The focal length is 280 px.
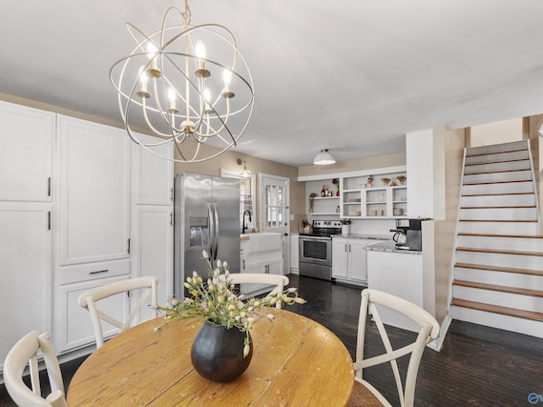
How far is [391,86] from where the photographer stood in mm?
2364

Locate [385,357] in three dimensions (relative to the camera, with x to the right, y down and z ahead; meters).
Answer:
(0.54, 0.74, 1.36)

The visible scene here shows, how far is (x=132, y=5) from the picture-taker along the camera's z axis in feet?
4.57

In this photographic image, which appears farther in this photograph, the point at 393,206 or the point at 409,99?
the point at 393,206

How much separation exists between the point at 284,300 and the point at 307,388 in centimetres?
29

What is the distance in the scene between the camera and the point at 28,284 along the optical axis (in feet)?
6.96

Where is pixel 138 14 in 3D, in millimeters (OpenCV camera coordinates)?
(-715, -1015, 1468)

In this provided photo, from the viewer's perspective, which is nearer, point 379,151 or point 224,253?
point 224,253

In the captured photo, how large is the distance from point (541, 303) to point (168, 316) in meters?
3.90

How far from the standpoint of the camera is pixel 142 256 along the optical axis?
2.84 m

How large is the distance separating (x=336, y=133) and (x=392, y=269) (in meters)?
1.84

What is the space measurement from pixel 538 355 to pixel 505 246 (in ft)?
4.97

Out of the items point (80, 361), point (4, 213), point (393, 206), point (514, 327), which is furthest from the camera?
point (393, 206)

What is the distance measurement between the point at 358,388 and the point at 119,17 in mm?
2279

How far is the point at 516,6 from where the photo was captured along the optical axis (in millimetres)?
1471

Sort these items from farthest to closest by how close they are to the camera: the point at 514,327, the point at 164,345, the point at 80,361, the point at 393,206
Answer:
the point at 393,206
the point at 514,327
the point at 80,361
the point at 164,345

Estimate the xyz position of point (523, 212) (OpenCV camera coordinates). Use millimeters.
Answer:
(3455, 119, 3958)

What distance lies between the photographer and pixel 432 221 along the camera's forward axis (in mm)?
3104

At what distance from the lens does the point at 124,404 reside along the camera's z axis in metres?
0.86

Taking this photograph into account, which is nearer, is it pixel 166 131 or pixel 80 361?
pixel 80 361

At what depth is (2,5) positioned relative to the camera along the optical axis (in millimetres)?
1363

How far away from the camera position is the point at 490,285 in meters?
3.44

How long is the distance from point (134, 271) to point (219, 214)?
1220mm
